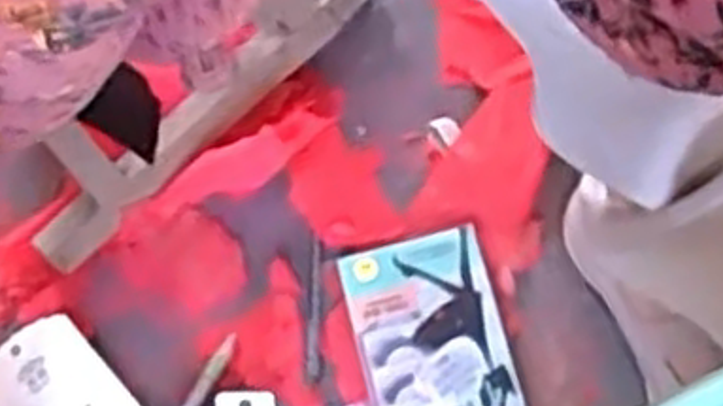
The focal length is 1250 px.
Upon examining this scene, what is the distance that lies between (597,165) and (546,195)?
334 mm

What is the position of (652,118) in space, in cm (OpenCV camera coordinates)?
(10.3, -3.0, 43.8)

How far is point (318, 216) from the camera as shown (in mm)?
820

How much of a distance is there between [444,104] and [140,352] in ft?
0.853

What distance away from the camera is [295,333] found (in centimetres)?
80.2

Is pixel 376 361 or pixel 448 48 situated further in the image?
pixel 448 48

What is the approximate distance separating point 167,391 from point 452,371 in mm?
182

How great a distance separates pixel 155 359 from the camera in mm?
806

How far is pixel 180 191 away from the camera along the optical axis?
843 mm

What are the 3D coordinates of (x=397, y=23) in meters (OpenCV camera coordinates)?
(0.025, -0.127, 0.883)

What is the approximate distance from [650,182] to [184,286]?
424 mm

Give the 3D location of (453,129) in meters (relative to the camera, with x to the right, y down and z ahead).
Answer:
(0.062, -0.049, 0.834)

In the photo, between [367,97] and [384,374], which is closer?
[384,374]

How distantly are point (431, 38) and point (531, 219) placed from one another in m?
0.151

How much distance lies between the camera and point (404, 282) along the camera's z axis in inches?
31.34

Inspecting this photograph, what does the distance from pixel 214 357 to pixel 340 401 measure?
8.7 cm

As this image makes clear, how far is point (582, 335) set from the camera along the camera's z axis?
0.807 meters

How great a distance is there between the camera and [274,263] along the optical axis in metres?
0.819

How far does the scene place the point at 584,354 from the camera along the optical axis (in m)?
0.802

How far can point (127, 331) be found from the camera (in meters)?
0.815
